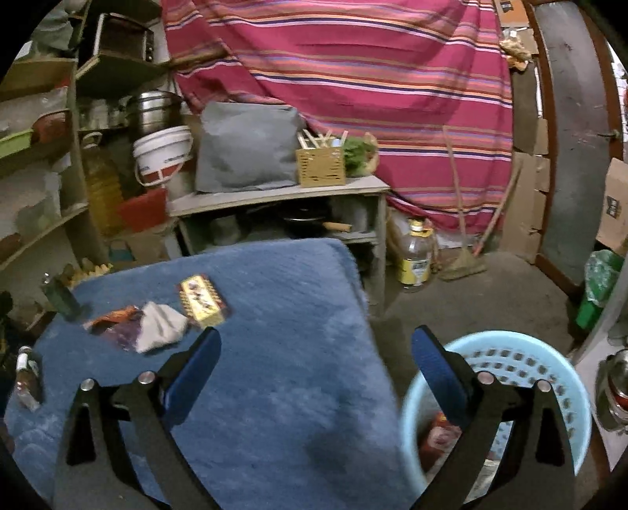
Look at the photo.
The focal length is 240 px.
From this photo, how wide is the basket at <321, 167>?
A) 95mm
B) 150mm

B

